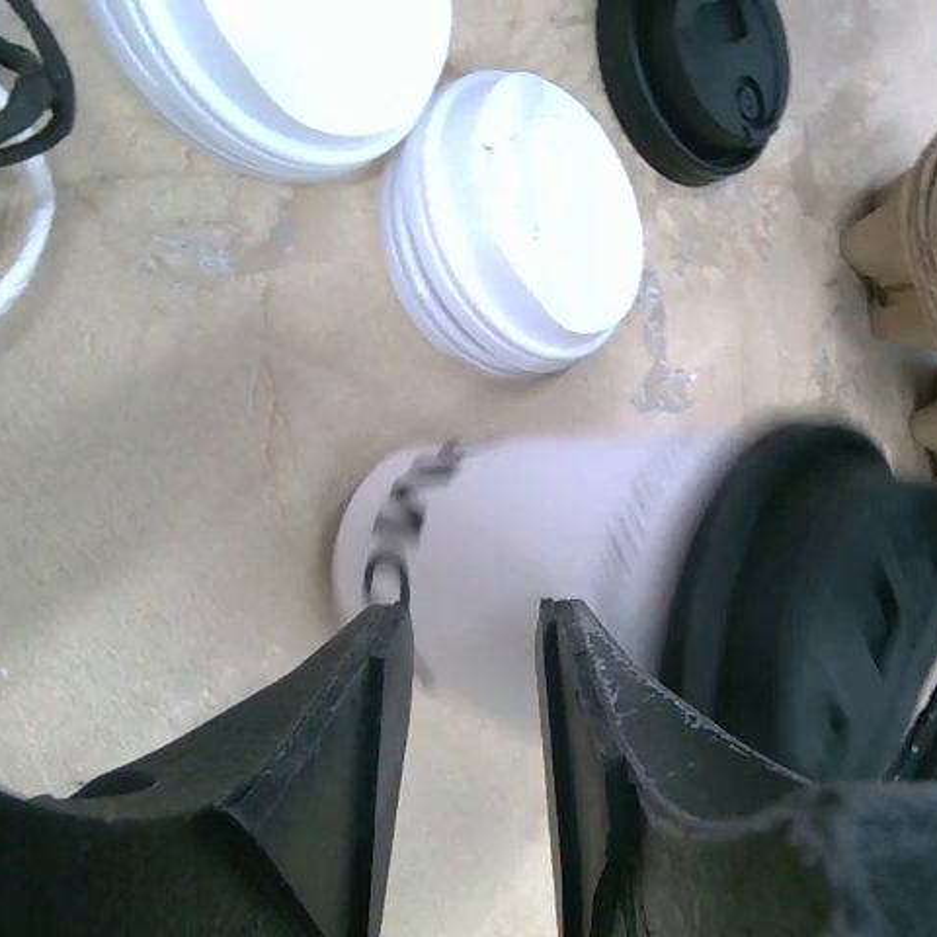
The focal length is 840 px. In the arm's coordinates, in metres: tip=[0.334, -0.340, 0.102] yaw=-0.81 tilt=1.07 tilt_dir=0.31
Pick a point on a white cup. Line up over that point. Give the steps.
White cup: at (488, 528)
Going straight down, the gripper lands at: (274, 594)
Error right in the picture ~ 0.013 m
Error up in the picture ~ 0.017 m
Picture right, in the arm's axes = (cos(yaw), sin(yaw)) = (cos(-0.81), sin(-0.81)) = (0.689, -0.724)
Picture up, in the arm's axes = (-sin(yaw), cos(yaw)) = (0.724, 0.689)
Move = error right * picture right + error up * picture up = 0.013 * (0.689, -0.724) + 0.017 * (0.724, 0.689) = (0.021, 0.002) m
New position = tip + move = (0.334, -0.340) + (0.021, 0.002) = (0.355, -0.338) m
Distance to move = sqrt(0.021**2 + 0.002**2) = 0.021 m
Lined up to begin with (within 0.02 m)? 0.021 >= 0.02, so no
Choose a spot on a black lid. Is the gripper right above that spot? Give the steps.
Black lid: at (695, 63)
Going straight down, the gripper lands at: (274, 594)
Error right in the picture ~ 0.131 m
Error up in the picture ~ 0.178 m
Picture right, in the arm's axes = (cos(yaw), sin(yaw)) = (cos(-0.81), sin(-0.81)) = (0.689, -0.724)
Picture up, in the arm's axes = (-sin(yaw), cos(yaw)) = (0.724, 0.689)
Move = error right * picture right + error up * picture up = 0.131 * (0.689, -0.724) + 0.178 * (0.724, 0.689) = (0.219, 0.028) m
New position = tip + move = (0.334, -0.340) + (0.219, 0.028) = (0.553, -0.312) m
Distance to move = sqrt(0.219**2 + 0.028**2) = 0.221 m
Lined up (within 0.02 m)? 0.221 >= 0.02, so no
